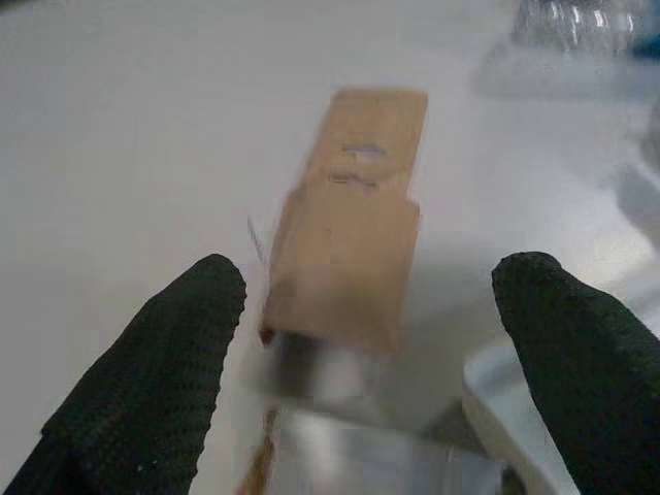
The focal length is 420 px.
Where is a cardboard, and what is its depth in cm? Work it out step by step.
Position in the image: (347, 232)
Edge pixels: (282, 208), (416, 227)
Size in the image = √((416 − 282)² + (227 − 208)²) = 135 px
Physical size ≈ 6.5 cm
Depth = focal length × physical size / size in the image = 420 × 6.5 / 135 = 20.2 cm
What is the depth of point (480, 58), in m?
0.24
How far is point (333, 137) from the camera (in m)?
0.23
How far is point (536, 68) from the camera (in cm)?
22.3
